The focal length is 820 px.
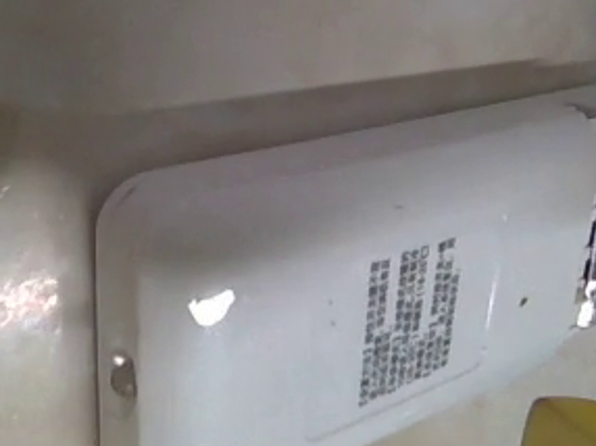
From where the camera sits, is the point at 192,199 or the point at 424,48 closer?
the point at 192,199

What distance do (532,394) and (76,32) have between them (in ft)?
0.488

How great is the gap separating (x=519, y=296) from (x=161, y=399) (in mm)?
73

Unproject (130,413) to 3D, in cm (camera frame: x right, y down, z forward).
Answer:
(-2.3, 2.6, 11.5)

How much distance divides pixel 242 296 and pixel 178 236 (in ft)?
0.041

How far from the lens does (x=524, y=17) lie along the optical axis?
157 millimetres

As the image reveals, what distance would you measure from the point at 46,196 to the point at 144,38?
25mm

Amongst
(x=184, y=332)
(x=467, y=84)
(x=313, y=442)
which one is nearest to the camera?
(x=184, y=332)

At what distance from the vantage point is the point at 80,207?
0.112 metres

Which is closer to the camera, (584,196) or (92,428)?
(92,428)

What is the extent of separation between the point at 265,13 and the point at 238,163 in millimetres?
23

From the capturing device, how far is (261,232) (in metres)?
0.113

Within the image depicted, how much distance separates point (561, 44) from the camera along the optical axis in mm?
167

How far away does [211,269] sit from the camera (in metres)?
0.110

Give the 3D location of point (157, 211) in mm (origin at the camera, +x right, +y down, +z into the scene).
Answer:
(-19, -2, 109)

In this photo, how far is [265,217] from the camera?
11.3cm

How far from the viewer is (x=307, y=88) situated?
13.0 cm

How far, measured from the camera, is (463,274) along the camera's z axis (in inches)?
5.57

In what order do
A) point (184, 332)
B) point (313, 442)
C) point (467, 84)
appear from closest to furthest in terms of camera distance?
point (184, 332) → point (313, 442) → point (467, 84)

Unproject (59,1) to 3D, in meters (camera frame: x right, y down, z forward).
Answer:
(-0.030, -0.028, 0.099)

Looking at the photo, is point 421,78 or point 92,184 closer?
point 92,184

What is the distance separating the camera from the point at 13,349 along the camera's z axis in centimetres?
11.3
